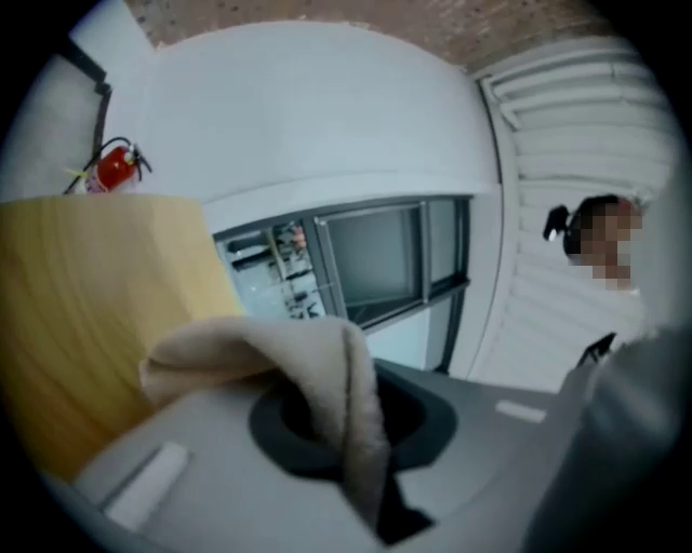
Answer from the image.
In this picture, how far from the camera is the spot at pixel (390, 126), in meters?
0.604 m
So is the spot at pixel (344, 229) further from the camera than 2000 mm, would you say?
no
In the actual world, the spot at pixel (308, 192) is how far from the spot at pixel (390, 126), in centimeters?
52.5 cm
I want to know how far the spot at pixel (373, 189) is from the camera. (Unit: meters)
0.676 m
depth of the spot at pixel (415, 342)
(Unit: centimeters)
155.8 cm
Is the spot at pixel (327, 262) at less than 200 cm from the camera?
yes
